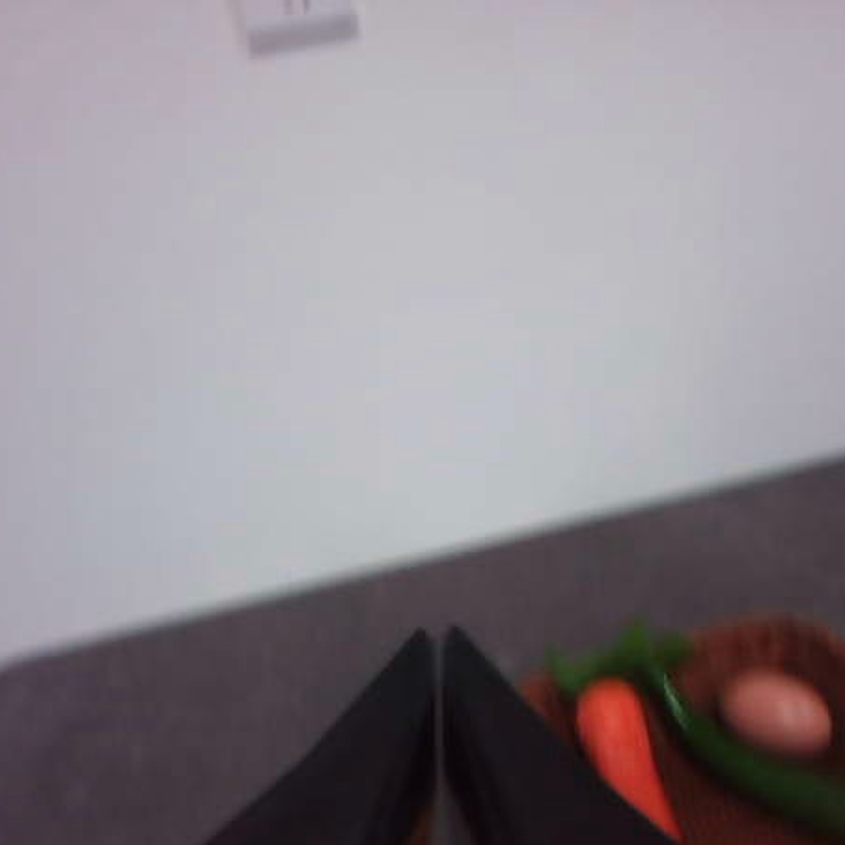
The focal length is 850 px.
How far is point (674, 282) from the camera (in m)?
0.78
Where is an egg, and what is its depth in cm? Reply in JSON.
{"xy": [771, 707], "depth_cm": 46.7}
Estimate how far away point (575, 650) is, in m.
0.63
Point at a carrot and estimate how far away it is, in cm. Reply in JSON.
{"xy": [609, 717], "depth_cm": 45.2}
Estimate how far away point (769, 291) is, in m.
0.80
